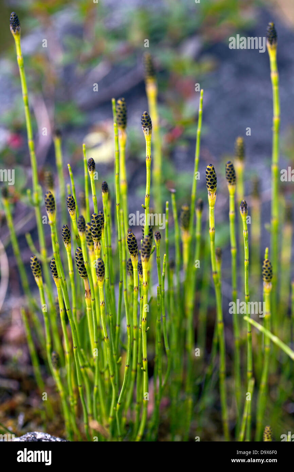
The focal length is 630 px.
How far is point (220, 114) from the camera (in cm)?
76.9
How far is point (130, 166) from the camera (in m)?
0.71
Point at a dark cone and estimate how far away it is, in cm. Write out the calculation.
Pixel: (121, 113)
Edges: (121, 98), (122, 129)
Apparent size = sqrt((122 - 121)^2 + (129 - 98)^2) = 31 px
Actual size: about 2.2 cm
Distance = focal length * actual size / apparent size = 630 * 2.2 / 31 = 44.7 cm
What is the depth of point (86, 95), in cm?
77.9
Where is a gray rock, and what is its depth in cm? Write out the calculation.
Pixel: (38, 437)
Edges: (15, 437), (67, 441)
Apparent size = sqrt((67 - 15)^2 + (441 - 437)^2) = 52 px
Actual size: about 3.6 cm
Distance = focal length * actual size / apparent size = 630 * 3.6 / 52 = 43.6 cm
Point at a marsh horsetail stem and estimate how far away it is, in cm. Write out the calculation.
Pixel: (273, 164)
Edges: (271, 22), (276, 329)
Apparent size = sqrt((276 - 271)^2 + (329 - 22)^2) = 307 px
Actual size: about 25.4 cm
Distance = focal length * actual size / apparent size = 630 * 25.4 / 307 = 52.1 cm
